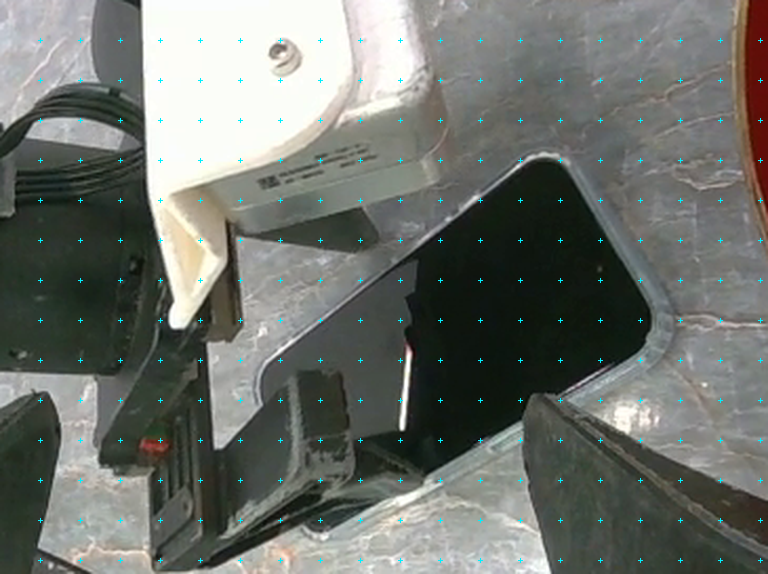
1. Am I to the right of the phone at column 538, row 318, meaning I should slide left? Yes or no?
No
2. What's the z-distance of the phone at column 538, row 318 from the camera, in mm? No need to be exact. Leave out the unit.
246
